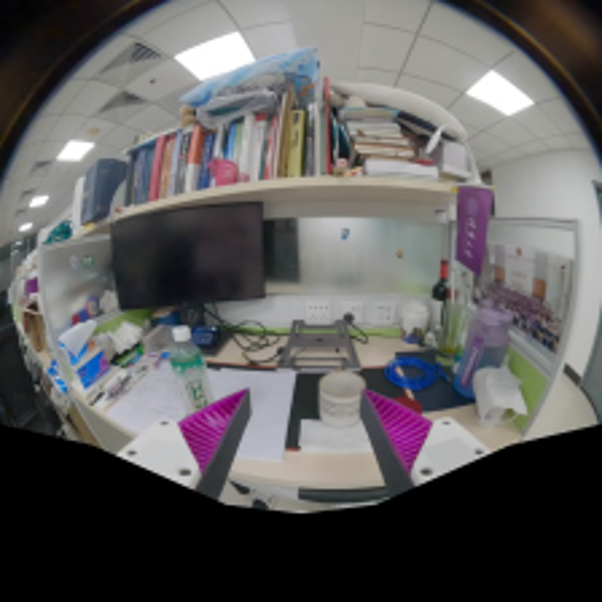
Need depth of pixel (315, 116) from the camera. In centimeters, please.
around 47.4 centimeters
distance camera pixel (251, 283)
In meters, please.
around 0.752 meters
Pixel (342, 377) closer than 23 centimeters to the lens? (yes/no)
no
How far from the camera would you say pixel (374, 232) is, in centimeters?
around 74.3 centimeters
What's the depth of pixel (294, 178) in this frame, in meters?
around 0.495 meters
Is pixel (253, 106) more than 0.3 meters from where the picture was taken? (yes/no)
yes
